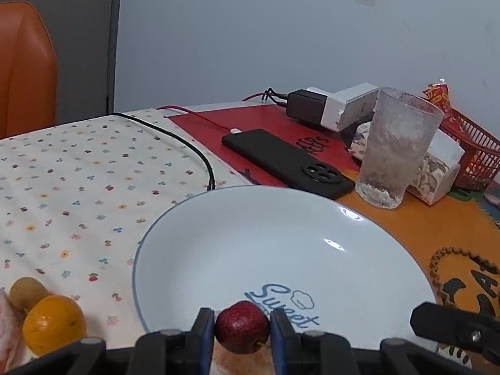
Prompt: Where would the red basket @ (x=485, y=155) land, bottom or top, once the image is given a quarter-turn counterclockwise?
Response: Top.

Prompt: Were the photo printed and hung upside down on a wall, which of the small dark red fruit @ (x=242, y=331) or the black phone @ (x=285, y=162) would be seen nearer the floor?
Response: The black phone.

